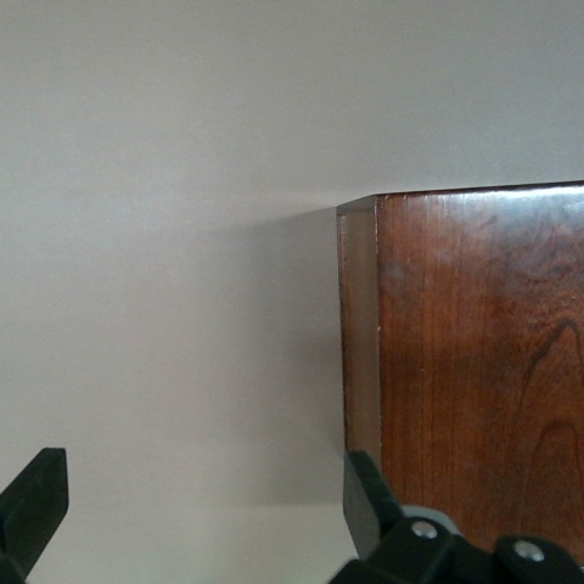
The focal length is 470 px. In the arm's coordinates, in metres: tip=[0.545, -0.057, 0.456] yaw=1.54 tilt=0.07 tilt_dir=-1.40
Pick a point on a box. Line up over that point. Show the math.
Box: at (499, 364)
Where the gripper would land: (251, 309)
Offset right in the image: about 0.219 m
Offset up in the image: about -0.023 m
Image right, in the arm's axes = (cos(yaw), sin(yaw)) = (cos(1.54), sin(1.54)) = (0.031, 1.000)
Image up, in the arm's axes = (-sin(yaw), cos(yaw)) = (-1.000, 0.031)
Move = offset right * image right + offset up * image up = 0.219 * (0.031, 1.000) + (-0.023) * (-1.000, 0.031) = (0.030, 0.218) m
Target = tip + move = (0.545, -0.057) + (0.030, 0.218) = (0.575, 0.161) m
Length of the move = sqrt(0.030^2 + 0.218^2) = 0.220 m
Lined up to begin with (within 0.02 m)? 0.220 >= 0.02, so no
